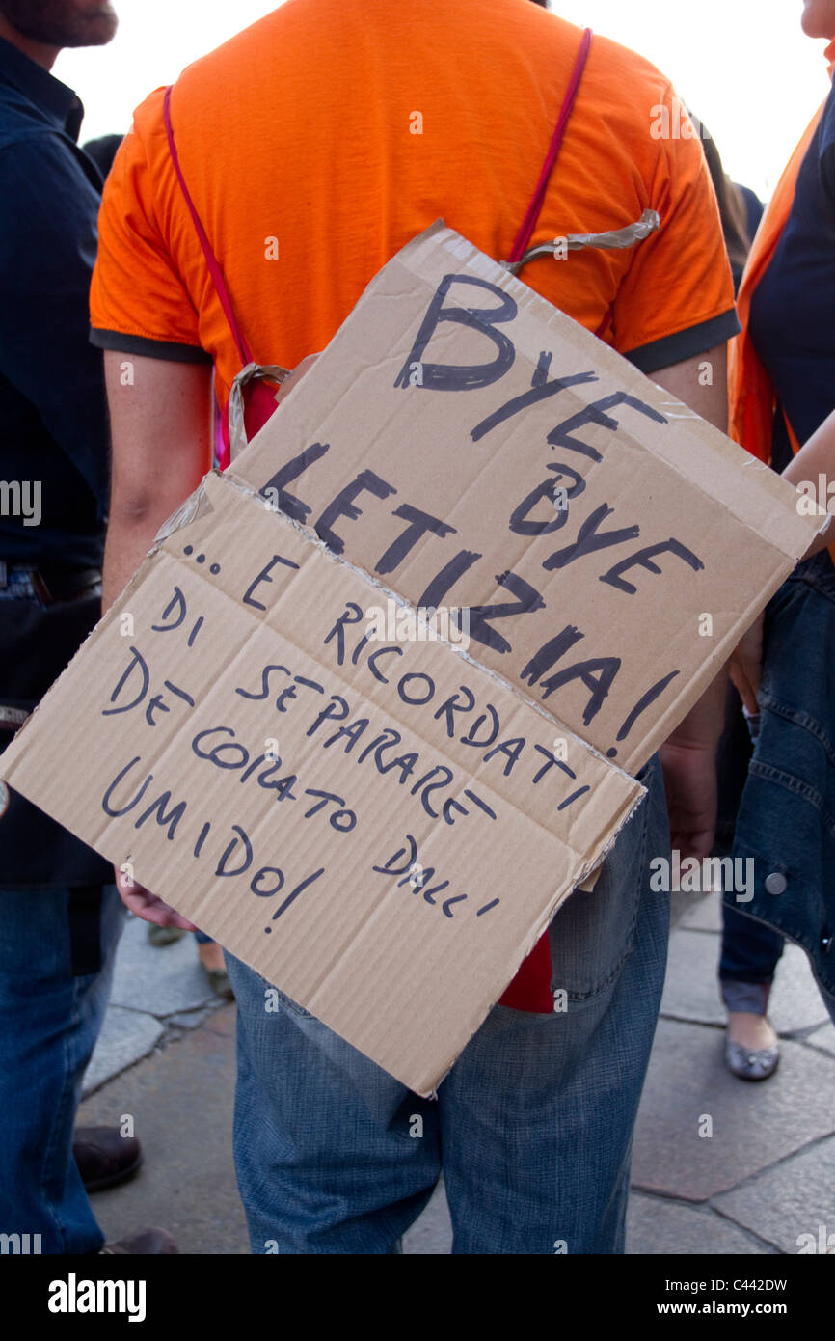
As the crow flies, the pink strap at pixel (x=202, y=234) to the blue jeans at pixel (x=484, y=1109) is 0.7 m.
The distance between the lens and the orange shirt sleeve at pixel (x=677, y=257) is 1.3 m.
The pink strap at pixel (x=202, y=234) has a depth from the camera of 1.3 m.
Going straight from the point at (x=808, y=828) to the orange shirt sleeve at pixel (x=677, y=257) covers 0.5 m.
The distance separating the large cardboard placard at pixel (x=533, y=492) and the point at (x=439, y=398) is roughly 0.1 m.
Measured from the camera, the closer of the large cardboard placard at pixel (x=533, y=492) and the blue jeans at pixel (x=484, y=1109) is the large cardboard placard.
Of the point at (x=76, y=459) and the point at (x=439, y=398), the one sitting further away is the point at (x=76, y=459).
